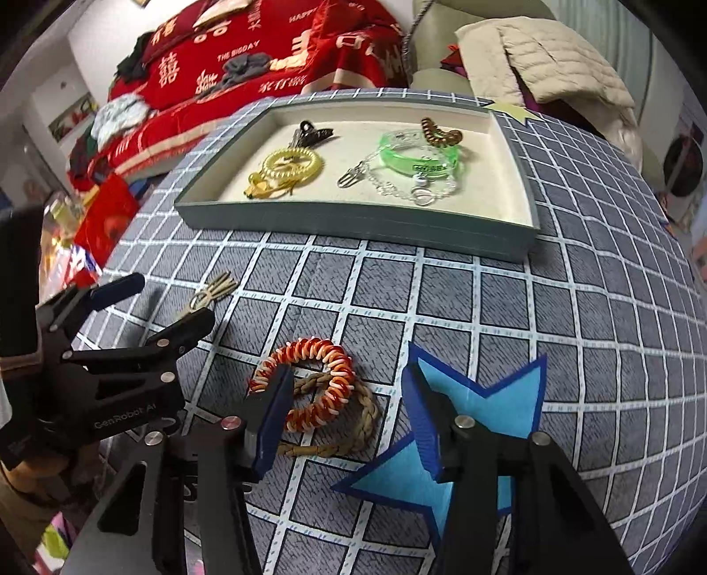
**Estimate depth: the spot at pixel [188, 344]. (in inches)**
about 5.3 in

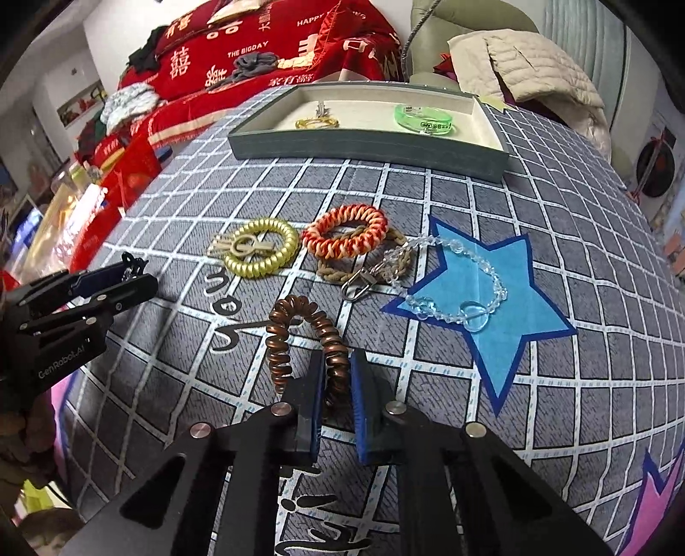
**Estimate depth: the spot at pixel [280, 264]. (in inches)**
about 6.7 in

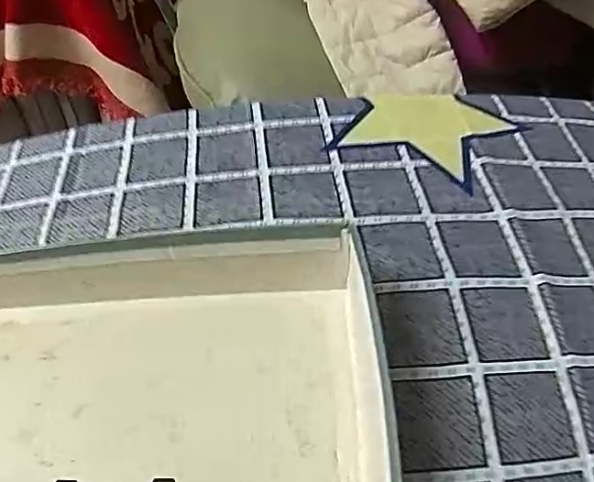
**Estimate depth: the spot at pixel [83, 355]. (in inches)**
about 8.5 in

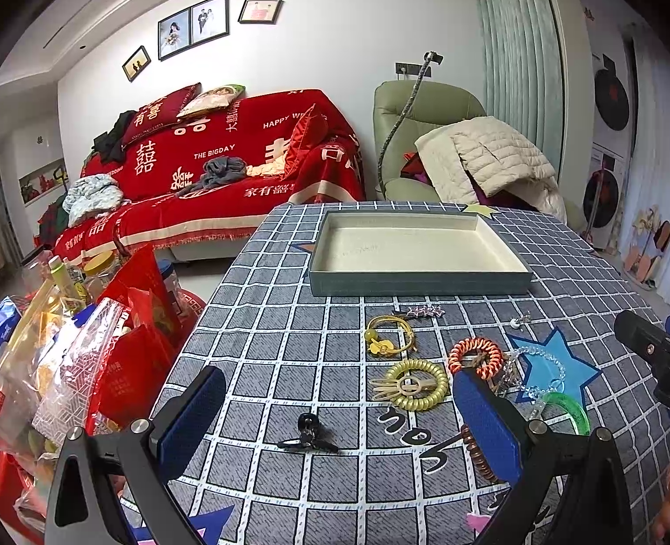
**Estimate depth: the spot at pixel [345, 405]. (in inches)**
about 7.9 in

